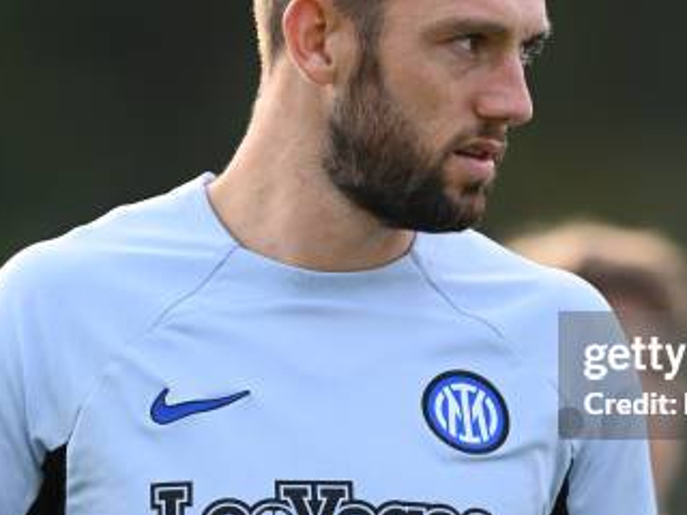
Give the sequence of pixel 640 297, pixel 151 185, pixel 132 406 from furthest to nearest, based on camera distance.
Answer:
pixel 151 185 > pixel 640 297 > pixel 132 406

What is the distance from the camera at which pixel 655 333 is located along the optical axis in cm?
1161

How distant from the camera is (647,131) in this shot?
3425 centimetres

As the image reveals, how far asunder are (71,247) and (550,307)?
69 centimetres

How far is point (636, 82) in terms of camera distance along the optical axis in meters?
34.4

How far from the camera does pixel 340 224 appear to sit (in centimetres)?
803

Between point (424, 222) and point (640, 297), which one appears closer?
point (424, 222)

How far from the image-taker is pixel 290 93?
323 inches

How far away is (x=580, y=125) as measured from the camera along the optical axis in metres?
33.7

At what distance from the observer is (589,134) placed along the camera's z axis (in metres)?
33.6

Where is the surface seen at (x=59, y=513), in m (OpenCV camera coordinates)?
(-0.38, 0.34, 7.68)

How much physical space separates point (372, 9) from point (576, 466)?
0.69 m

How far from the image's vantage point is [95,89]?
3393 centimetres

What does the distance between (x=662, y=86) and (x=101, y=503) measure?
89.1 feet

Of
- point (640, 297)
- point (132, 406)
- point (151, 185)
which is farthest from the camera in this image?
point (151, 185)

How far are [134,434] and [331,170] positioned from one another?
0.60m

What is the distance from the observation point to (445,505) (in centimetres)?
768

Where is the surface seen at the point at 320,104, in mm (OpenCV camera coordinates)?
(-32, -215, 8118)

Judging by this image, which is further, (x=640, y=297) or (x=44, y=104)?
(x=44, y=104)

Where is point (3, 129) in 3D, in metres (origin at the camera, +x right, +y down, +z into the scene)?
(-1.91, -0.72, 32.47)

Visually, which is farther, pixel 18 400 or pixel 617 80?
pixel 617 80

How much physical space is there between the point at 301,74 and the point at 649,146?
85.1 feet

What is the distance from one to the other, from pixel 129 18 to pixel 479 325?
26480 millimetres
